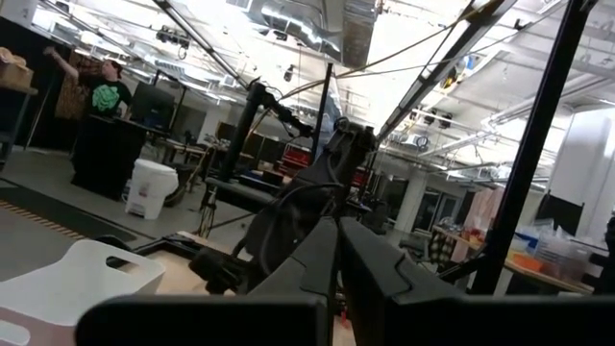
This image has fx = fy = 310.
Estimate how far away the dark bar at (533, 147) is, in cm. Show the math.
Actual span ≈ 4.7 cm
Edges: (520, 142), (541, 150)
Apparent span = sqrt((541 - 520)^2 + (150 - 142)^2) = 22 px
Distance = focal length * actual span / apparent span = 310 * 4.7 / 22 = 66.2 cm
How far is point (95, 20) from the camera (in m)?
4.756
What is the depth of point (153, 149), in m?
4.216
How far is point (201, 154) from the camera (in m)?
4.648
